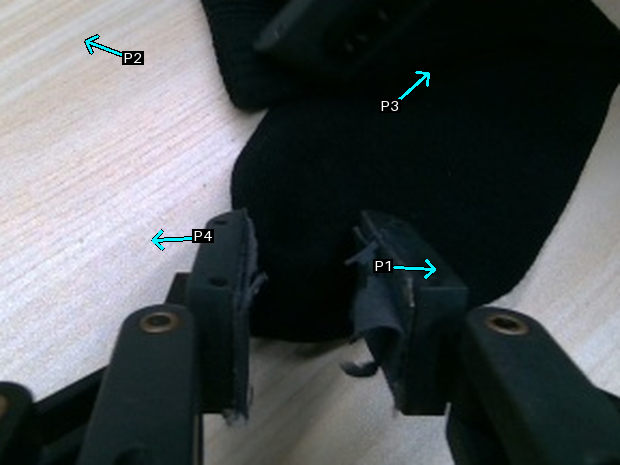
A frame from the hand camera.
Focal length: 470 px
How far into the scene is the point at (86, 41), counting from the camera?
Approx. 136 mm
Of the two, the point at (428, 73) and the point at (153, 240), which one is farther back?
The point at (428, 73)
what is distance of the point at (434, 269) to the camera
Approx. 78 mm
